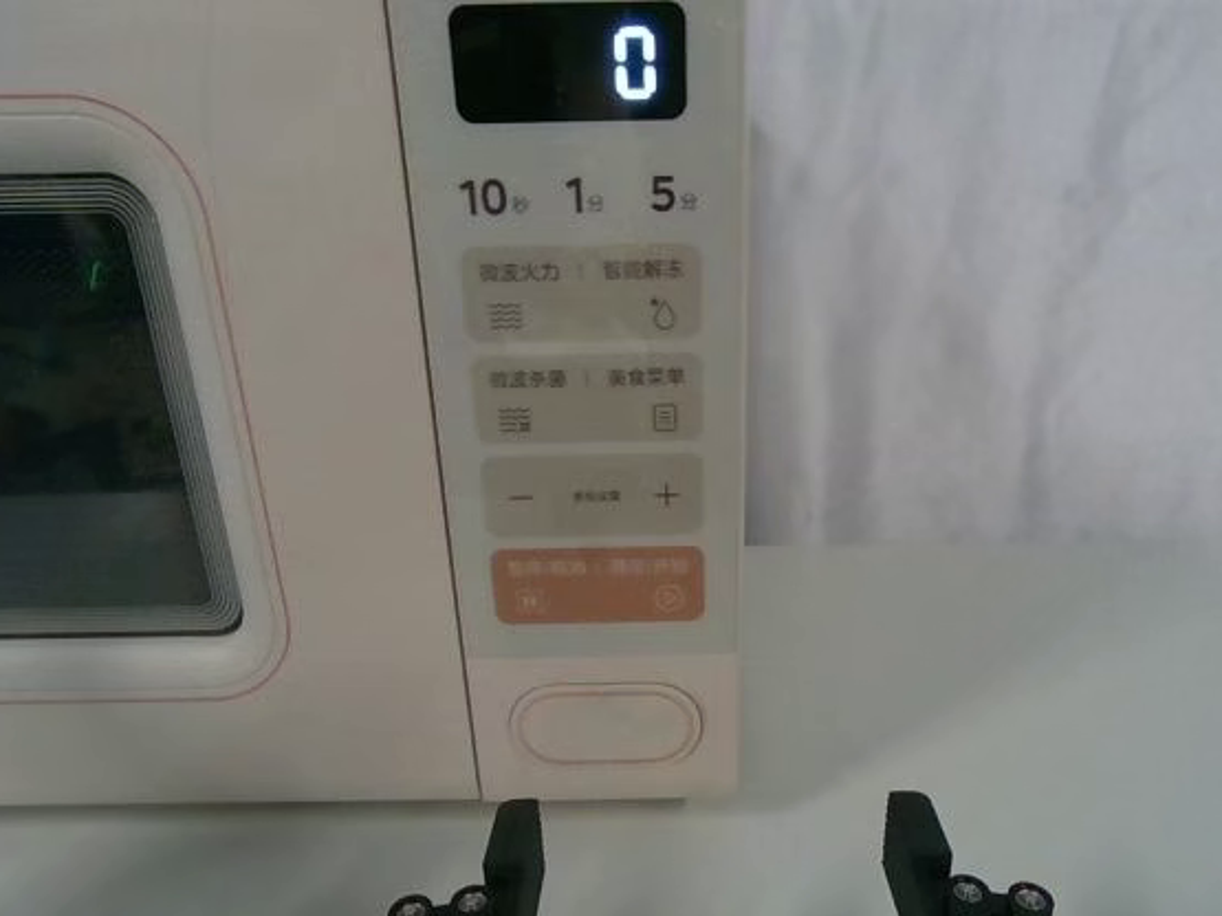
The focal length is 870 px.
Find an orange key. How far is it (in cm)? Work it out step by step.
Position in the image: (597, 591)
Edge pixels: (494, 587), (703, 582)
Size in pixels = sqrt((703 - 494)^2 + (587 - 582)^2) = 209 px
True size: about 5.9 cm
Distance from the camera = focal length * true size / size in pixels = 870 * 5.9 / 209 = 24.6 cm
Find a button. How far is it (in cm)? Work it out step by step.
Position in the image: (604, 723)
Edge pixels: (511, 725), (701, 725)
Size in pixels = 701 - 511 = 190 px
True size: about 5.7 cm
Distance from the camera = focal length * true size / size in pixels = 870 * 5.7 / 190 = 26.1 cm
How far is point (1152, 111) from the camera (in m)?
0.475
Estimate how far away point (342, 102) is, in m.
0.198
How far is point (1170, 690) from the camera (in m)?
0.350
